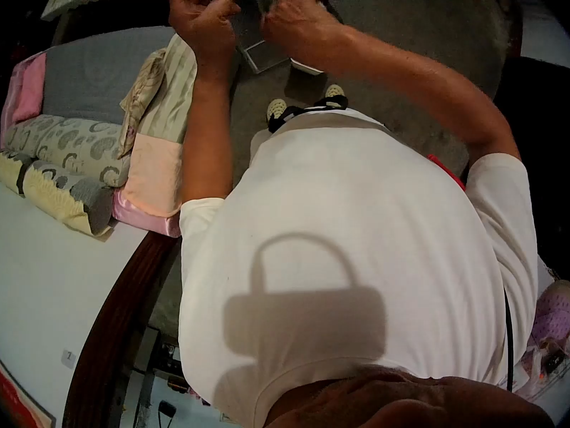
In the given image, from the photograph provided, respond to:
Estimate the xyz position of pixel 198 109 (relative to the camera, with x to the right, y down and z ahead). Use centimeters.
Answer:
(-11.1, -13.5, 24.6)

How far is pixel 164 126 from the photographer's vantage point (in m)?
0.641

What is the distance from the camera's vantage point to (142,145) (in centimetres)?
65.1

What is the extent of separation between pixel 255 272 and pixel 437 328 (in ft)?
0.489

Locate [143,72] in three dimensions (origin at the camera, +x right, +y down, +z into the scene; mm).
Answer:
(-488, -494, 526)

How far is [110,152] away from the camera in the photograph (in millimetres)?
655

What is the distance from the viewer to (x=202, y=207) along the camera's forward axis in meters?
0.306

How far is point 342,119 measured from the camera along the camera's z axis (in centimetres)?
29.7

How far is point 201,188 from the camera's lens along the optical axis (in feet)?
0.999

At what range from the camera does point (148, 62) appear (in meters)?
0.517

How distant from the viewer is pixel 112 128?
75.4 centimetres

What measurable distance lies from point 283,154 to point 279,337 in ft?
0.657

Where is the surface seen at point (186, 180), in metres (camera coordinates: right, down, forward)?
(-0.143, -0.049, 0.293)

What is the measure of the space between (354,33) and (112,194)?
986 millimetres

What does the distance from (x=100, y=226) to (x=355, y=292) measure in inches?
38.42

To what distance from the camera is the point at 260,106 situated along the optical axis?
116.1cm
